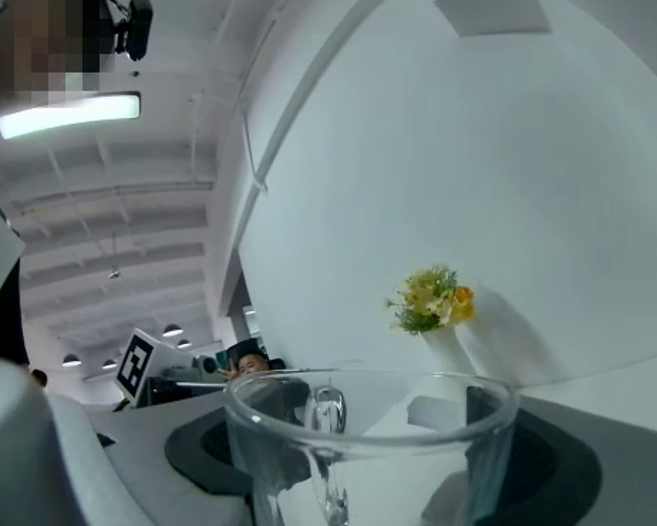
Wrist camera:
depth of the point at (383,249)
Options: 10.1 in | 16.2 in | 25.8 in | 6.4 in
25.8 in
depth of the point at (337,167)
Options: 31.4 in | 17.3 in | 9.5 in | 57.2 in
31.4 in
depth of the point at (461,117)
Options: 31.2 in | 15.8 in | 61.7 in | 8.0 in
15.8 in
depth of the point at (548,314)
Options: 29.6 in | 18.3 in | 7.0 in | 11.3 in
11.3 in
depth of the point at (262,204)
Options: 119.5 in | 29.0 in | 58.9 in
58.9 in
